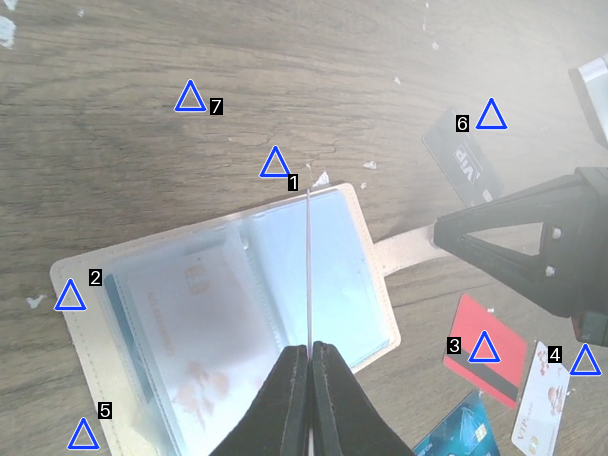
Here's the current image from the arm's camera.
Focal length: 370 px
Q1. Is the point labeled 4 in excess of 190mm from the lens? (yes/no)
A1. yes

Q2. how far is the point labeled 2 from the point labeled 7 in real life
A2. 109mm

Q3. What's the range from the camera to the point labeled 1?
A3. 209mm

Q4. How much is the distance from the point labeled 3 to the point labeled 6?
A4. 198mm

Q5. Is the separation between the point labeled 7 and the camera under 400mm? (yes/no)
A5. yes

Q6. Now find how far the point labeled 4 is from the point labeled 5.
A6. 399mm

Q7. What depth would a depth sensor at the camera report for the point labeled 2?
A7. 149mm

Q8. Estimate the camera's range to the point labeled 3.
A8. 272mm

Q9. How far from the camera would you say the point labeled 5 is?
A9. 145mm

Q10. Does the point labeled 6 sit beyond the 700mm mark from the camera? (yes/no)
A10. no

